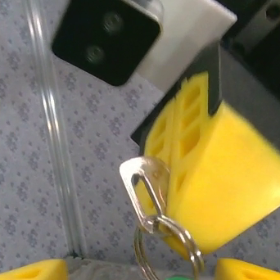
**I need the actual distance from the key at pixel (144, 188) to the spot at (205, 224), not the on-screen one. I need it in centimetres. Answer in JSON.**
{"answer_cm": 2.1}

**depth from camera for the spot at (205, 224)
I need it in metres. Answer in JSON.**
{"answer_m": 0.086}

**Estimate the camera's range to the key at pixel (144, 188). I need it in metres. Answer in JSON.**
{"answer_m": 0.097}

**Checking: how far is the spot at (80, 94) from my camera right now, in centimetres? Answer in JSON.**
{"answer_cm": 86.5}

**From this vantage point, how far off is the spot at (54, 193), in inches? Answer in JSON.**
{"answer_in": 36.1}

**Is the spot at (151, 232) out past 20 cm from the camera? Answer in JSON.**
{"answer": false}

